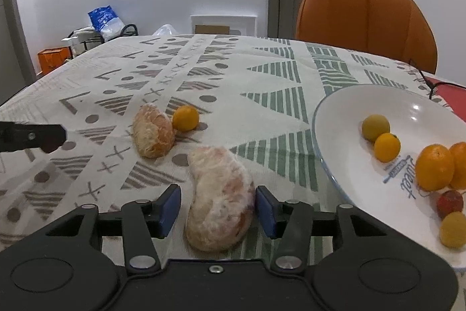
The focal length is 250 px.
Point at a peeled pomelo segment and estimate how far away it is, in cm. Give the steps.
Position in the image: (221, 198)
Endpoints: (192, 198), (254, 201)
Span in pixels = sqrt((254 - 192)^2 + (201 - 198)^2) = 62 px
Physical span ≈ 3.4 cm
Distance from the camera = focal length * physical span / span in pixels = 250 * 3.4 / 62 = 13.7 cm
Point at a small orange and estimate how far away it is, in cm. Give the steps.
Position in the image: (186, 118)
Endpoints: (171, 121), (199, 116)
Span in pixels = sqrt((199 - 171)^2 + (121 - 116)^2) = 28 px
Physical span ≈ 2.6 cm
Distance from the camera = focal length * physical span / span in pixels = 250 * 2.6 / 28 = 23.2 cm
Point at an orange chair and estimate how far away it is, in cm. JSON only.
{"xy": [366, 17], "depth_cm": 59.2}
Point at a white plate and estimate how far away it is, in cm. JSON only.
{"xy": [342, 111], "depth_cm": 20.3}
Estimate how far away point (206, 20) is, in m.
1.60
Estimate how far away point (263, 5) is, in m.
1.47
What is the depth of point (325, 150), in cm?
15.5
